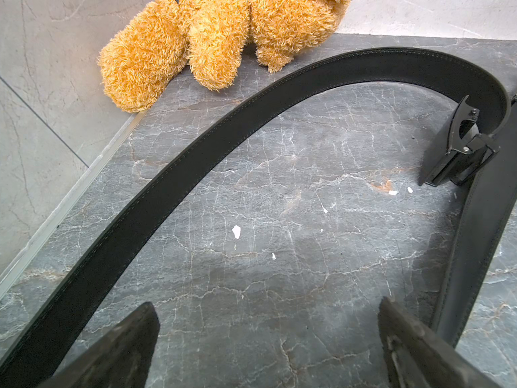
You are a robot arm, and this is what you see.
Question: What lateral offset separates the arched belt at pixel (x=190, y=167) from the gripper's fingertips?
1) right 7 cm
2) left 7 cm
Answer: 2

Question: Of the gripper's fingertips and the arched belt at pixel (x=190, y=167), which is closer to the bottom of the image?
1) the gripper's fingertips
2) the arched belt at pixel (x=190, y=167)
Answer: 1

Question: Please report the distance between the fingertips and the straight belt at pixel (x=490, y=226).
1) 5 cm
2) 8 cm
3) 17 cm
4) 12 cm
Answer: 3

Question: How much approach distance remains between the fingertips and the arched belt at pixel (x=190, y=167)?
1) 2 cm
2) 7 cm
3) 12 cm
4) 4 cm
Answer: 3

